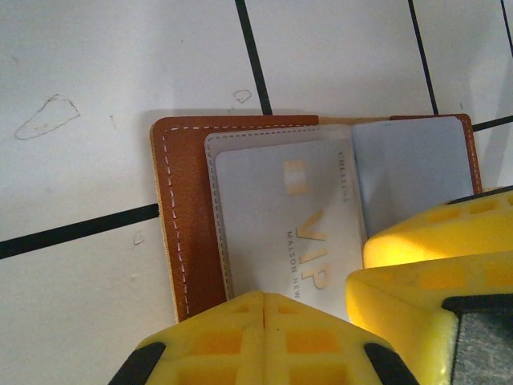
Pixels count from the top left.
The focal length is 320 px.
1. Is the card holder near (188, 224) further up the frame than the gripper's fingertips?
Yes.
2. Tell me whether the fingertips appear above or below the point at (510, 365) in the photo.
In the photo, the fingertips are above the point at (510, 365).
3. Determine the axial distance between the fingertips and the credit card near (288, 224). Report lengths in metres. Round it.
0.02 m ahead.
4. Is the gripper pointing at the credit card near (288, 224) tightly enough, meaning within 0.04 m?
Yes
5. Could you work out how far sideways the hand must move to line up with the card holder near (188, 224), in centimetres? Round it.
2 cm left, approximately.
